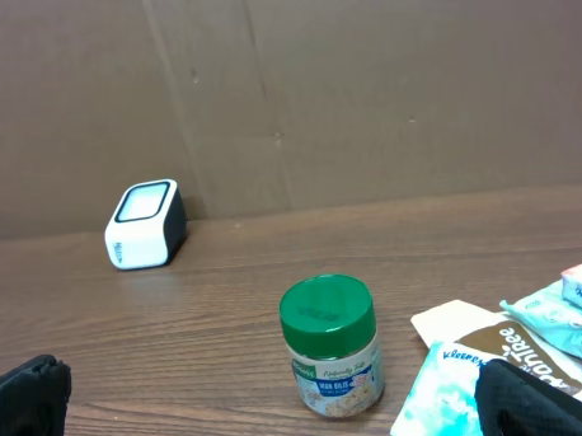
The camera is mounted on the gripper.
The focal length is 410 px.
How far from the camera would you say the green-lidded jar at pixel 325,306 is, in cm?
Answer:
~28.0 centimeters
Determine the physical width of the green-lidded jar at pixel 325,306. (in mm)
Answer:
~60 millimeters
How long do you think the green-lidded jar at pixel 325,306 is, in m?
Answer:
~0.099 meters
